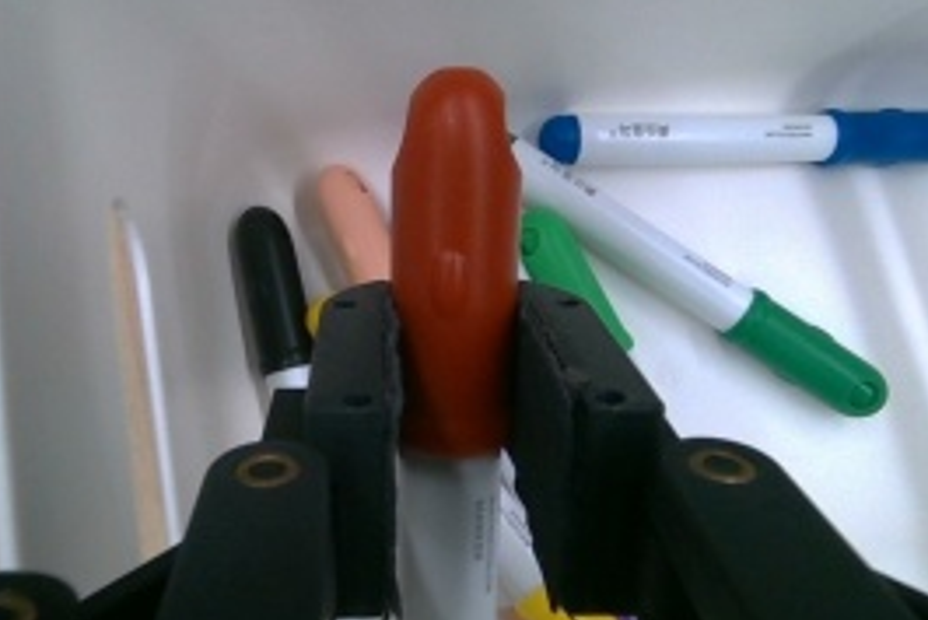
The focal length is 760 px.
* **length estimate for the red cap (meters):** 0.048
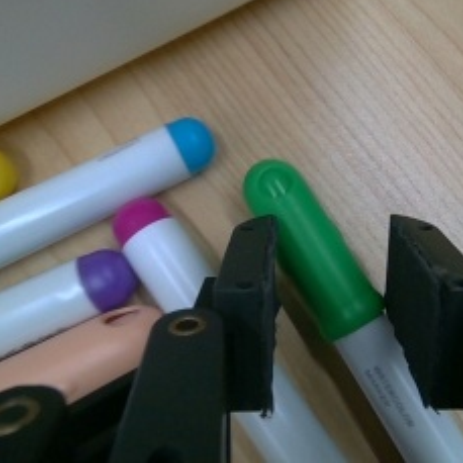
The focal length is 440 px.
* **length estimate for the green-capped marker seen at [318, 259] (meters):** 0.040
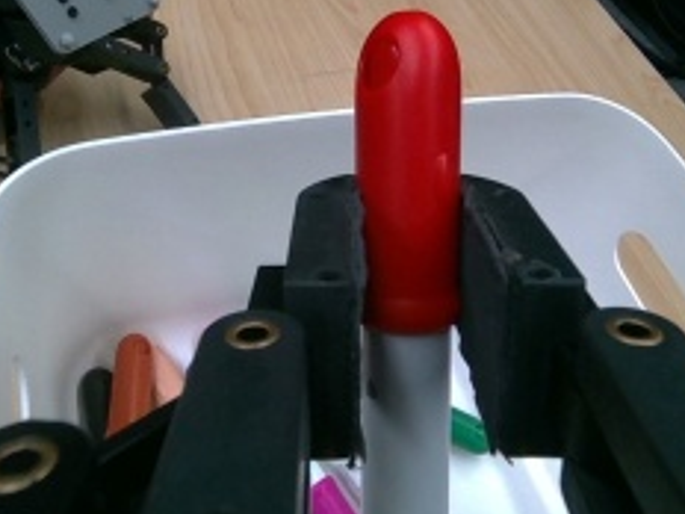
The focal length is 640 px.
* **length estimate for the red marker seen at [408, 90] (meters):** 0.047
